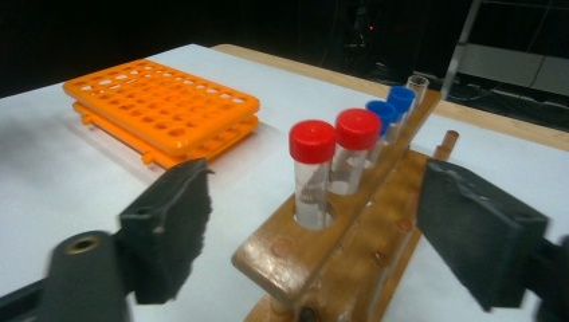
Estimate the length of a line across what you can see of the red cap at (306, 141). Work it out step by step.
Physical span ~ 1.7 cm
Edges: (289, 141), (334, 141)
Span in the image = 334 - 289 = 45 px
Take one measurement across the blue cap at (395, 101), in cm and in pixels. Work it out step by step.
Physical span ~ 1.4 cm
Edges: (388, 98), (408, 108)
Span in the image = sqrt((408 - 388)**2 + (108 - 98)**2) = 22 px
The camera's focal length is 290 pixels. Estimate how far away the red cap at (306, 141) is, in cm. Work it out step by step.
Distance = focal length * physical span / span in the image = 290 * 1.7 / 45 = 11.0 cm
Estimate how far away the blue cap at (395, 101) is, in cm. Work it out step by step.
Distance = focal length * physical span / span in the image = 290 * 1.4 / 22 = 18.5 cm
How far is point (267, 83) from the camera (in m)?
0.491
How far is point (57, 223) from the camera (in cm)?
25.5
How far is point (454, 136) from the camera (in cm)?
23.4
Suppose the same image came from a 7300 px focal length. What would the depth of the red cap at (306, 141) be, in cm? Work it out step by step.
Distance = focal length * physical span / span in the image = 7300 * 1.7 / 45 = 275.8 cm
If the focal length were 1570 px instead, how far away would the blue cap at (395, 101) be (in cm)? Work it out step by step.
Distance = focal length * physical span / span in the image = 1570 * 1.4 / 22 = 99.9 cm
